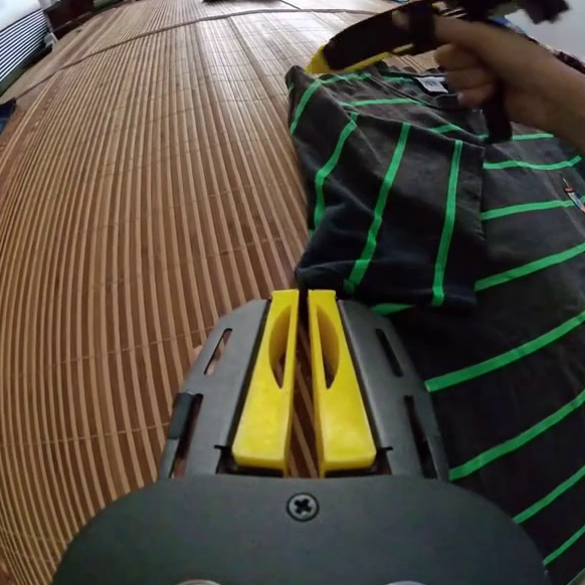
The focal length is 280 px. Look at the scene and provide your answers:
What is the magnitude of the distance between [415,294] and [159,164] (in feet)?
1.099

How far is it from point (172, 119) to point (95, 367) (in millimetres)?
360

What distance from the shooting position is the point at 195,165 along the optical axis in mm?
318

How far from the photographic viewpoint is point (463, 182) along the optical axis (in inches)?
11.69

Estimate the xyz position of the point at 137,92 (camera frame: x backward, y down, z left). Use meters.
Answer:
(-0.409, -0.373, 0.294)

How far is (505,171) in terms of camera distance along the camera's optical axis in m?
0.323

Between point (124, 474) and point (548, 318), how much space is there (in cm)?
43.9

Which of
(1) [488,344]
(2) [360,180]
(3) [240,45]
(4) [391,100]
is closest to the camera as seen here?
(1) [488,344]

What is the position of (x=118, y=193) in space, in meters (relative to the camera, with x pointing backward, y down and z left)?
(-0.301, -0.122, 0.216)

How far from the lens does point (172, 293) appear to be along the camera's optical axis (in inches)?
9.83

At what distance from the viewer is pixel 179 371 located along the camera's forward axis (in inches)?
8.68

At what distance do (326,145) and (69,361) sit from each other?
14.37 inches

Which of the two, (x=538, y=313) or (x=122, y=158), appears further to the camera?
(x=122, y=158)

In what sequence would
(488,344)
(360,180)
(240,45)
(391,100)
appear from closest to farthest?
1. (488,344)
2. (360,180)
3. (391,100)
4. (240,45)

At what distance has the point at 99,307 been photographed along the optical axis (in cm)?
24.1

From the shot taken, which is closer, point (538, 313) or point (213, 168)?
point (538, 313)

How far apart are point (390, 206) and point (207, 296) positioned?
0.203 meters

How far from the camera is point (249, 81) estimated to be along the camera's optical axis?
1.340 feet

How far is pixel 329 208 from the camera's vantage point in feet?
0.892

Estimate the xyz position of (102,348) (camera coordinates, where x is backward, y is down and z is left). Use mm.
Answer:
(-224, 51, 175)

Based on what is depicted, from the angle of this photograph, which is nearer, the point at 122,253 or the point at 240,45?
the point at 122,253

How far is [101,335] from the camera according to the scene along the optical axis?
22.9 cm

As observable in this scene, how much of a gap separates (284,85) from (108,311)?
427 mm
